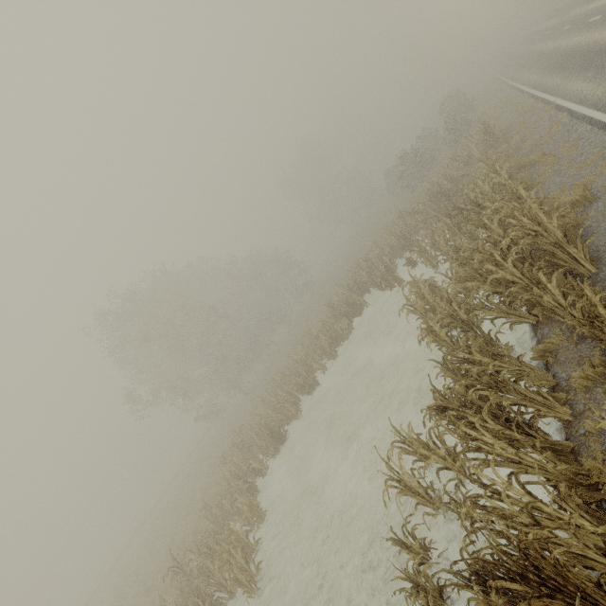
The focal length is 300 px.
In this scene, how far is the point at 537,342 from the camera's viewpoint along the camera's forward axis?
6.27 meters

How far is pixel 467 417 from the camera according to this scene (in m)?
5.36

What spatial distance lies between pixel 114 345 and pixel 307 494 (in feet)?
77.8

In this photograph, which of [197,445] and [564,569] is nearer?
[564,569]

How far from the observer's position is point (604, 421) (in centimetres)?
389

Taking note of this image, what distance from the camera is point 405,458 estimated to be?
320 inches

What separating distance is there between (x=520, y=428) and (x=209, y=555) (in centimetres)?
1160

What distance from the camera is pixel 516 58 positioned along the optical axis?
100 ft

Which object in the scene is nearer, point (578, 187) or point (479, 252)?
point (479, 252)

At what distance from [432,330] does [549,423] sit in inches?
130

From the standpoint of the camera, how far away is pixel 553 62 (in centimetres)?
1767

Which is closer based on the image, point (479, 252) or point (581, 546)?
point (581, 546)

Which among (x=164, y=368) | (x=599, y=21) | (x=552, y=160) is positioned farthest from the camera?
(x=164, y=368)

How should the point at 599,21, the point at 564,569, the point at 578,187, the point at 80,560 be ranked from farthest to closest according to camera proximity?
1. the point at 80,560
2. the point at 599,21
3. the point at 578,187
4. the point at 564,569

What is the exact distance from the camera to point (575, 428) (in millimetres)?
4500
